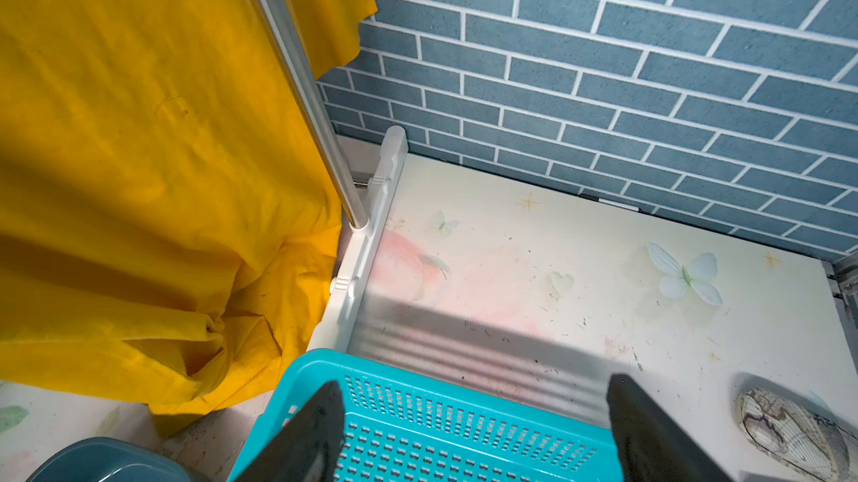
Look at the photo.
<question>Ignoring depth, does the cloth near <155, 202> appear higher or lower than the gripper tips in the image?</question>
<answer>In the image, the cloth near <155, 202> appears higher than the gripper tips.</answer>
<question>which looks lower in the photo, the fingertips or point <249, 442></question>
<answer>Point <249, 442> is lower in the photo.</answer>
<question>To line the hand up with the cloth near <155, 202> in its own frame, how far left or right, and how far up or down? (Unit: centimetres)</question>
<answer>It's 23.2 centimetres left and 3.1 centimetres down.</answer>
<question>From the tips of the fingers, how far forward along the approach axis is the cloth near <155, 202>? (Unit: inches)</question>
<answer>6.3 inches in the pointing direction.</answer>
